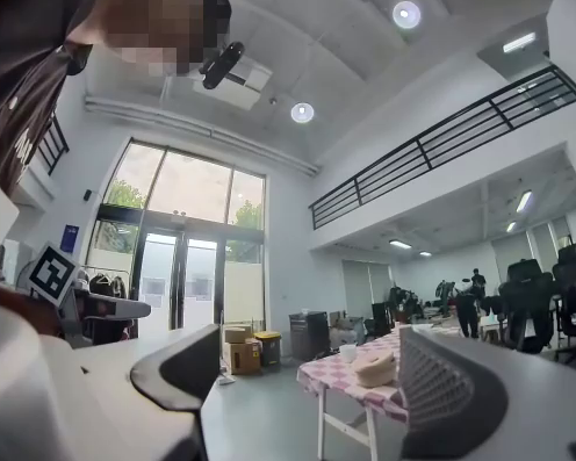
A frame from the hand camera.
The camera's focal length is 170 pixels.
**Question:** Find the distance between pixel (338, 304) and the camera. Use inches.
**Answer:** 173.4 in or so.

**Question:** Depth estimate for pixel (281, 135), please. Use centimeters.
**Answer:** I'd estimate 525.2 cm.

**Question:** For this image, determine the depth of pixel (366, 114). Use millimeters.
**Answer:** Pixel (366, 114) sits about 3563 mm away.

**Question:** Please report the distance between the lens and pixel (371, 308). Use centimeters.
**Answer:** I'd estimate 518.5 cm.

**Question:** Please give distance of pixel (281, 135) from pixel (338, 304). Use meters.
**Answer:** Around 5.342 m.

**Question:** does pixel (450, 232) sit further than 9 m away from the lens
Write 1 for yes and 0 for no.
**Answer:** 0

